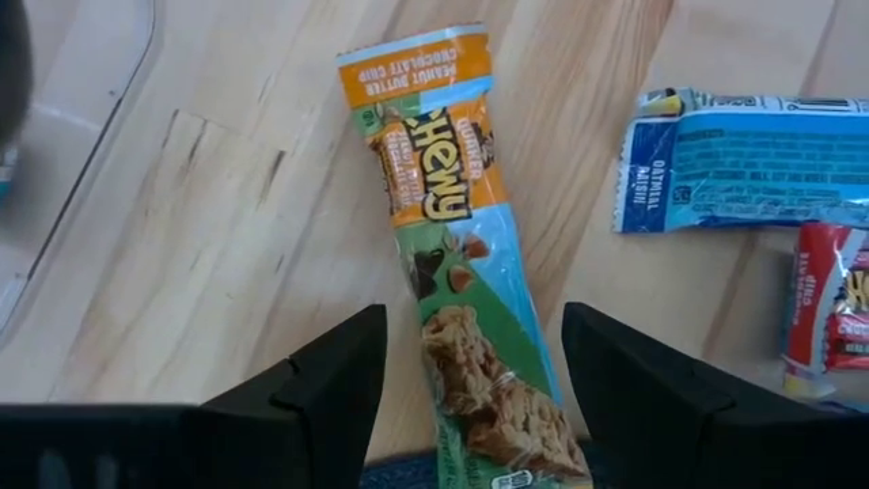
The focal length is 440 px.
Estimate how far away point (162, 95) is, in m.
0.138
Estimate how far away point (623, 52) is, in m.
0.133
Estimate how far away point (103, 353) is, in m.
0.134
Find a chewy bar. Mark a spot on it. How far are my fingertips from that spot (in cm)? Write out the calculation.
Where the fingertips would meet: at (478, 326), depth ≈ 11.0 cm
Chewy bar: at (737, 160), depth ≈ 11.6 cm
Ahead = object depth − fingertip depth = 11.6 − 11.0 = 0.6 cm
Right of the fingertips ≈ 7.0 cm
Down from the fingertips ≈ -4.3 cm
Straight-line distance = √(ahead² + right² + down²) = √(0.6² + 7.0² + (-4.3)²) = 8.2 cm
